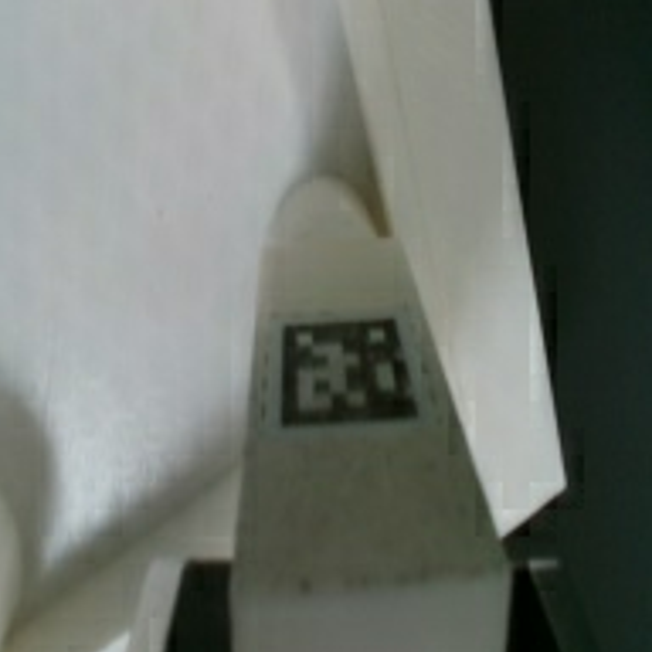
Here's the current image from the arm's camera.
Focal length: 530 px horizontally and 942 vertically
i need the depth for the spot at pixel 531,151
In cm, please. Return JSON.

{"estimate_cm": 14.7}

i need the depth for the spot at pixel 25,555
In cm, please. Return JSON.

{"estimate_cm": 15.7}

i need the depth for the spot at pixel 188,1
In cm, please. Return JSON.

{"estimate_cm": 13.0}

